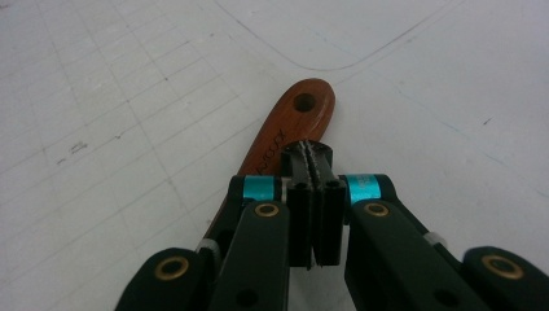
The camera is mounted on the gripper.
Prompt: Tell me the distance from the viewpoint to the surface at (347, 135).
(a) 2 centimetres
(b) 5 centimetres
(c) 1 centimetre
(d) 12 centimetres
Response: d

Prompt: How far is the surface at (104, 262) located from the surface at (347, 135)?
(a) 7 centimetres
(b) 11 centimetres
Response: b

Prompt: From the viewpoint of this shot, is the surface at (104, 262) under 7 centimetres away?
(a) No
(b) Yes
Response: a

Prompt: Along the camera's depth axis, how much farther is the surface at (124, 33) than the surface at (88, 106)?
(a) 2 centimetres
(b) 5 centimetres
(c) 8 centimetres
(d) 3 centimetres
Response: d

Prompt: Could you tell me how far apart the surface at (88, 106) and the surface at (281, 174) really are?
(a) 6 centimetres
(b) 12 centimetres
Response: b

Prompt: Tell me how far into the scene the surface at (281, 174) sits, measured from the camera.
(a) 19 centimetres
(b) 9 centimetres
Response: b

